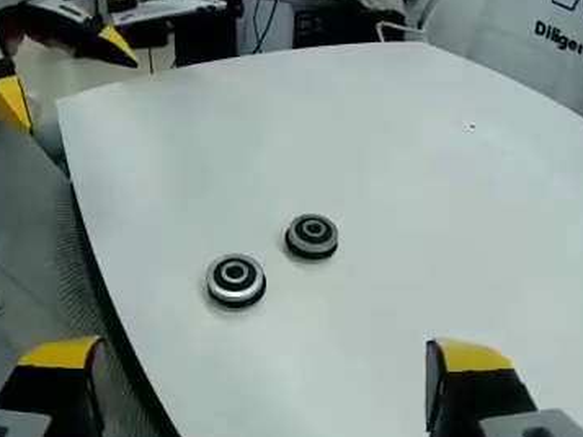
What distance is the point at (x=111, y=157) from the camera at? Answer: Approx. 377 millimetres
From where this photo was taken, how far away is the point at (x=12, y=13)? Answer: Approx. 185 millimetres
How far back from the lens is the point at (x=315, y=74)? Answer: Approx. 661 millimetres
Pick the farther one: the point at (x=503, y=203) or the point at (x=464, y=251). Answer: The point at (x=503, y=203)
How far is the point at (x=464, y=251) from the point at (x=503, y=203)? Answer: Approx. 130 millimetres
